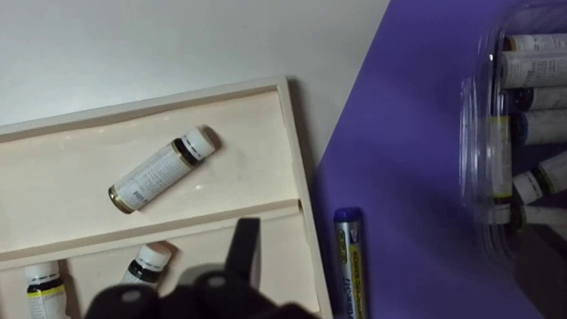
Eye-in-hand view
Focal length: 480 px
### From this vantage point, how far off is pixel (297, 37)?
35.0 centimeters

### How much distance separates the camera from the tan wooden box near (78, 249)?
34.2 centimeters

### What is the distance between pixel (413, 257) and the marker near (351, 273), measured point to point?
5.1 centimeters

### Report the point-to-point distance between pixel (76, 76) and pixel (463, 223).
30.2 centimeters

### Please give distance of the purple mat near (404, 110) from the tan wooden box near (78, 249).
25.3 centimeters

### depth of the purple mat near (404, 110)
34.9 centimeters

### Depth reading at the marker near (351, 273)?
33.8 centimeters

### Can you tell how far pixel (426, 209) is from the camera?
35.1 centimeters

